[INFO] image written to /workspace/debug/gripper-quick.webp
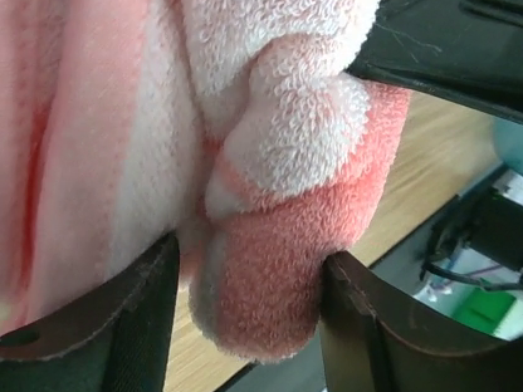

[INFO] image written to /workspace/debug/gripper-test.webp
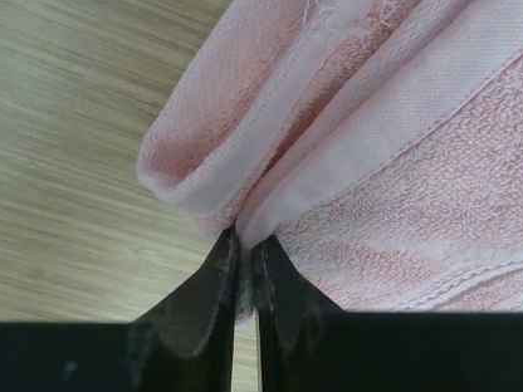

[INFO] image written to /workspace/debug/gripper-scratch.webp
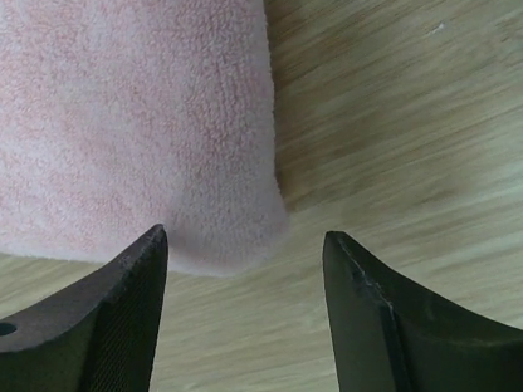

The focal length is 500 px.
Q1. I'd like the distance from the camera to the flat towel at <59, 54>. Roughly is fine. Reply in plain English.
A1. I'd estimate 14 cm.

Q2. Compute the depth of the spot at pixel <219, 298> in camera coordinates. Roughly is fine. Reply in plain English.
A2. Roughly 19 cm.

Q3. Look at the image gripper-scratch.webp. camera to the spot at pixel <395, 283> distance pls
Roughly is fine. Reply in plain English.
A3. The camera is 10 cm from the spot at pixel <395, 283>.

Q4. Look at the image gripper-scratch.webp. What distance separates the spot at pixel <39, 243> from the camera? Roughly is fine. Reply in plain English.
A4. Roughly 18 cm.

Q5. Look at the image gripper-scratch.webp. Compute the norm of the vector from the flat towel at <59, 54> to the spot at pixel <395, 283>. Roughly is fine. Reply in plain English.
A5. Roughly 11 cm.

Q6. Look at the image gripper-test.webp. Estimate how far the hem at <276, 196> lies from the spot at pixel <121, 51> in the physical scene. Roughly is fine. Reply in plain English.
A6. roughly 6 cm

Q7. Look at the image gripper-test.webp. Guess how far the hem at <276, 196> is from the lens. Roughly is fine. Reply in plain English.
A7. About 14 cm.

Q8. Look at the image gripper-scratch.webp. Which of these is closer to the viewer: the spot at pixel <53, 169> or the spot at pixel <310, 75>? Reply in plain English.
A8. the spot at pixel <310, 75>

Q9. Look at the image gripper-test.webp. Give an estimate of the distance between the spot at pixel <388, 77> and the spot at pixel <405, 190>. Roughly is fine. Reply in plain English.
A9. Estimated: 3 cm.

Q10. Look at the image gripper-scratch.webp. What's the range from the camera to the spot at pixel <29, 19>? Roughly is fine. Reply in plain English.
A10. Close to 14 cm.

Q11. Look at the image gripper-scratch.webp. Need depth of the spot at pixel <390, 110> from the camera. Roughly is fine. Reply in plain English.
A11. 14 cm or so.

